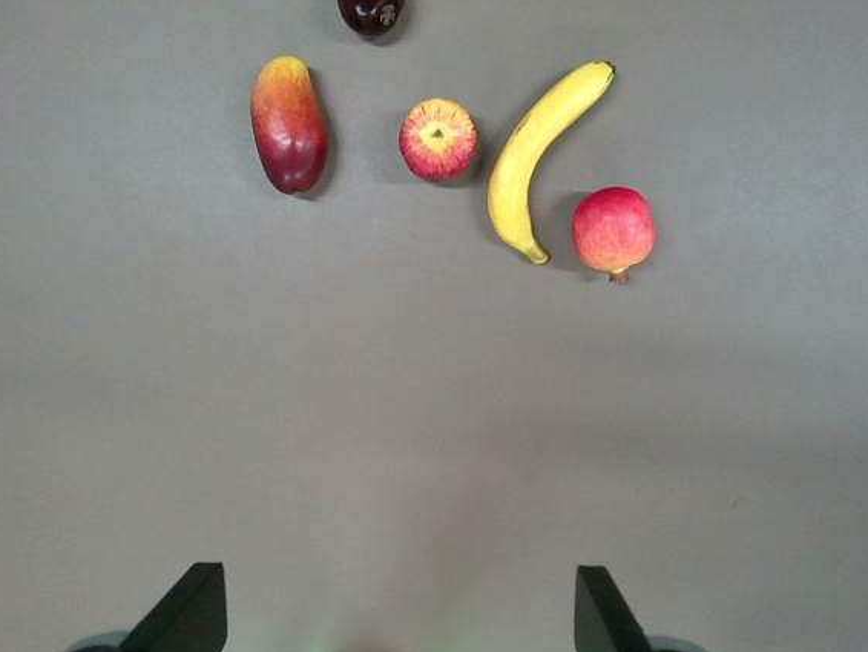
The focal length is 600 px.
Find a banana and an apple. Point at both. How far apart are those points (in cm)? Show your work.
Banana: at (583, 85), depth ≈ 53.8 cm
Apple: at (437, 135), depth ≈ 52.7 cm
Offset in the image plane ≈ 14.2 cm
Depth offset = 53.8 - 52.7 = 1.1 cm
Total distance = √(offset in the image plane² + depth offset²) = √(14.2² + 1.1²) = 14.2 cm
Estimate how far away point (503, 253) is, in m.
0.610
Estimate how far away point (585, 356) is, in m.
0.629
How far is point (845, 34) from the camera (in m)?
0.549
